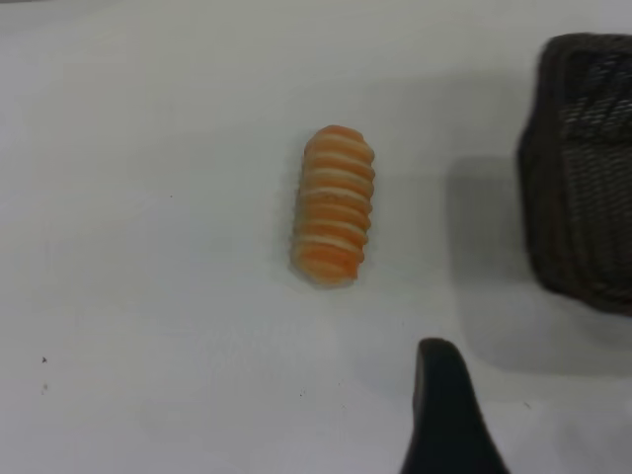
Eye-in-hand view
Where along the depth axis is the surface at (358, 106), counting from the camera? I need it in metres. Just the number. 0.594
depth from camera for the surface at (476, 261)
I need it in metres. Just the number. 0.536
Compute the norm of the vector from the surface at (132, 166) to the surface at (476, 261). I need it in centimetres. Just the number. 31.4
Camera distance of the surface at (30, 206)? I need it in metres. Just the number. 0.504
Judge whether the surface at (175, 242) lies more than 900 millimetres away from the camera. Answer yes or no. No.
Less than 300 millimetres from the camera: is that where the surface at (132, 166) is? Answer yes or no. No.
